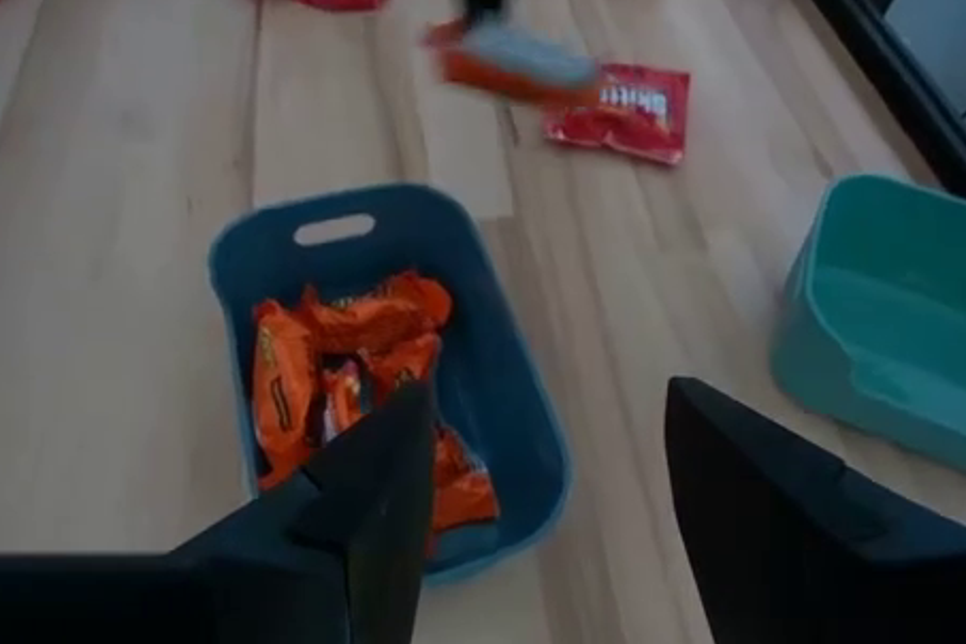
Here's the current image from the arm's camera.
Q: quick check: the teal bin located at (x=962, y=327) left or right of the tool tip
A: Confirmed: right.
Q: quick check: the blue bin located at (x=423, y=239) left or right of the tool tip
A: Confirmed: left.
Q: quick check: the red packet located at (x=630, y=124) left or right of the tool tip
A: Confirmed: right.
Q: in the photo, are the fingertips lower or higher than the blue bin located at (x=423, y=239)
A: In the photo, the fingertips appear lower than the blue bin located at (x=423, y=239).
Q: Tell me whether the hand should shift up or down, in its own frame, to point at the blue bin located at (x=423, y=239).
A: The gripper should go down.
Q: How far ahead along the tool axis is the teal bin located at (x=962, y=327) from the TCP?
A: 21.3 centimeters along the approach axis.
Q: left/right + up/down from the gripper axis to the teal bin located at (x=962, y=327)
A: It's 22.9 centimeters to the right and 7.9 centimeters down in the gripper's frame.
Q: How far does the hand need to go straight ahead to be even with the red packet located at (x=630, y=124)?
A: That'd be 30.5 centimeters.
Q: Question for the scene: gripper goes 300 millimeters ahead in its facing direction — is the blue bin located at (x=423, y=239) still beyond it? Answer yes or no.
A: no
